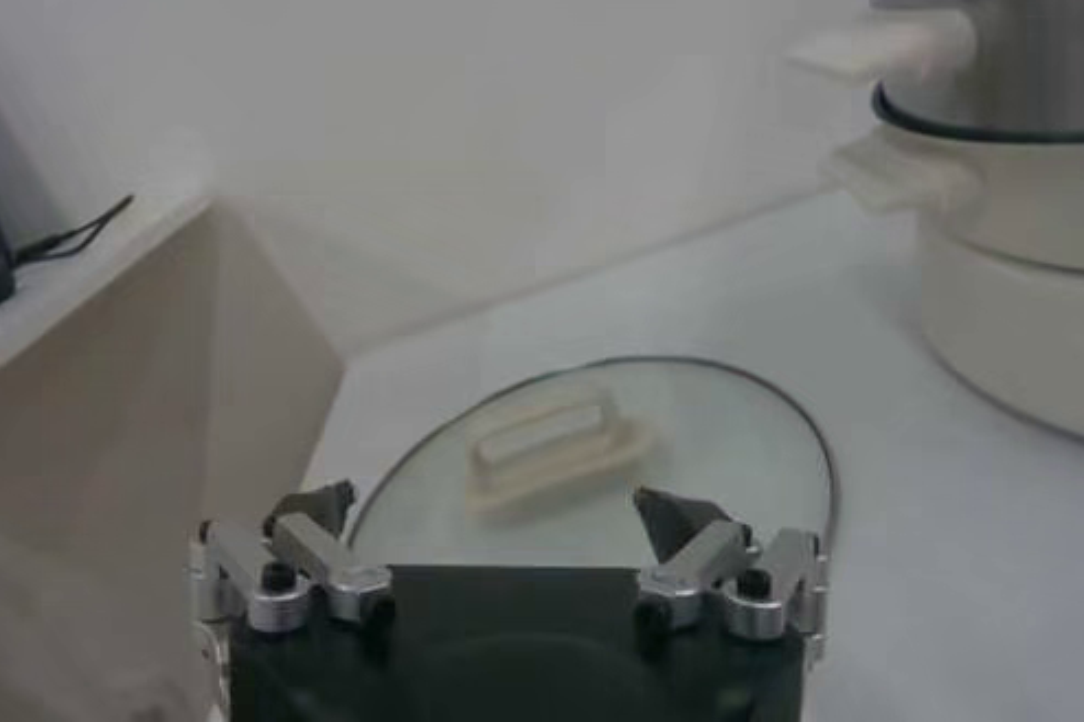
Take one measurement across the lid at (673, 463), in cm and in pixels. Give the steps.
Physical span ≈ 26.6 cm
Edges: (400, 463), (830, 463)
Span in the image = 830 - 400 = 430 px
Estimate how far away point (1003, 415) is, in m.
0.35
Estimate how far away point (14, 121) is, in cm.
64.9
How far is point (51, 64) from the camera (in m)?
0.63
